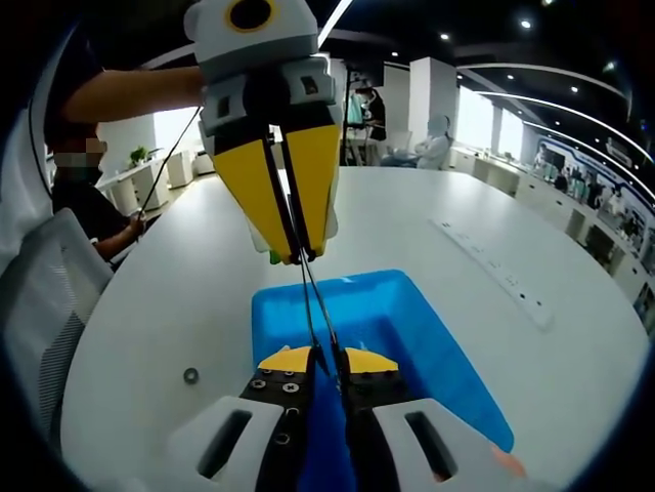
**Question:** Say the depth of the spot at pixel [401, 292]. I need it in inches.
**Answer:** 6.6 in

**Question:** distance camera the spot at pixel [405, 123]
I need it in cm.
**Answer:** 349.3 cm

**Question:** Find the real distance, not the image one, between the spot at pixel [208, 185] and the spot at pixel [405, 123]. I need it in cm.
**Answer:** 411.2 cm

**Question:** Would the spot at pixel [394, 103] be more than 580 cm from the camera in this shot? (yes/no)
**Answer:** no

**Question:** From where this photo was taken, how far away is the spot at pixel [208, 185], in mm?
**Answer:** 598 mm

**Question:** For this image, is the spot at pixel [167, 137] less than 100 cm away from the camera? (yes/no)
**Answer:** no

